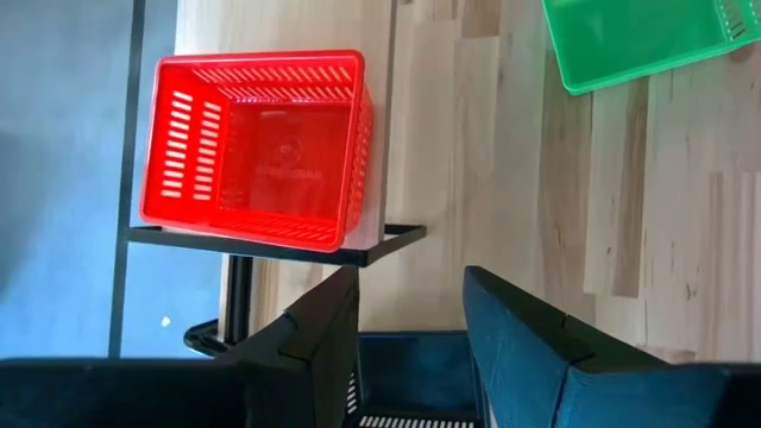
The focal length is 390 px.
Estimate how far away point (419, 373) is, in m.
0.397
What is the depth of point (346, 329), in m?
0.080
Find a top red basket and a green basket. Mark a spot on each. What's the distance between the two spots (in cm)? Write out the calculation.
Top red basket: pixel (263, 123), depth ~ 29.7 cm
Green basket: pixel (622, 39), depth ~ 35.1 cm
Gap in the image plane ~ 32.6 cm
Depth gap = 35.1 - 29.7 = 5.4 cm
Distance = sqrt(gap in the image plane**2 + depth gap**2) = sqrt(32.6**2 + 5.4**2) = 33.0 cm
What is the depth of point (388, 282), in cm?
41.5
